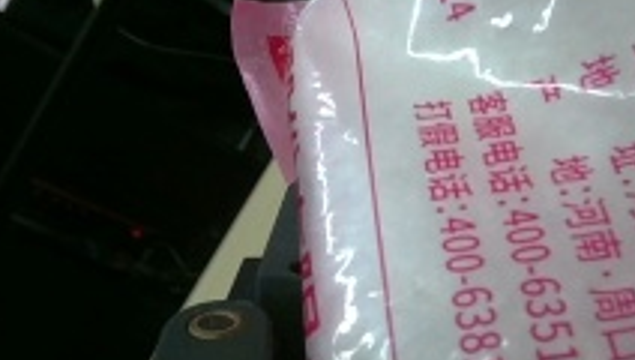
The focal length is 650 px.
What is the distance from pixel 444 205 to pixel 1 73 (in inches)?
81.34

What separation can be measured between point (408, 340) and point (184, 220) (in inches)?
76.74

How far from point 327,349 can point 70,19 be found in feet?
6.523

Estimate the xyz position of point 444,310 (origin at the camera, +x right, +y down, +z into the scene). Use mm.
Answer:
(15, 15, 74)

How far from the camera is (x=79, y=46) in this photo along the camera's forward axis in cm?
128.2

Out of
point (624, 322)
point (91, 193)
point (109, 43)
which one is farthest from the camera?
point (91, 193)

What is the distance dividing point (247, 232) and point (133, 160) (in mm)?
1392

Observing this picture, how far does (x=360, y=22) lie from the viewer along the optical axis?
9.9cm

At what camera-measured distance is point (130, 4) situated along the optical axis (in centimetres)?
130.5

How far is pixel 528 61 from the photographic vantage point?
3.53 inches

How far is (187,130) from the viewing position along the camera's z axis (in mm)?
1676

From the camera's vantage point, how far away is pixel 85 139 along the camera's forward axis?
1751 mm

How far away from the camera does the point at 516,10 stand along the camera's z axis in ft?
0.298

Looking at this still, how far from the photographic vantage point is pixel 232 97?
2.078 meters

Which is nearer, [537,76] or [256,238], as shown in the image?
[537,76]

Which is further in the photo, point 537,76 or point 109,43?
point 109,43

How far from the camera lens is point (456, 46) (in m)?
0.092

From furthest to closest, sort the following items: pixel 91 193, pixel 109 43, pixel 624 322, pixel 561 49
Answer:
pixel 91 193, pixel 109 43, pixel 561 49, pixel 624 322

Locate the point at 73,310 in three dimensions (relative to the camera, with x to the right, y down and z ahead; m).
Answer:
(-0.530, 0.289, 1.475)

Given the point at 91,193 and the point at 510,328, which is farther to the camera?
the point at 91,193

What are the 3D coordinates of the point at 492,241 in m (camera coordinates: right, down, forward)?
(0.022, 0.008, 0.077)

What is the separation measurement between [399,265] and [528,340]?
0.018 meters

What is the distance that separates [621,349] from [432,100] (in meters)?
0.041
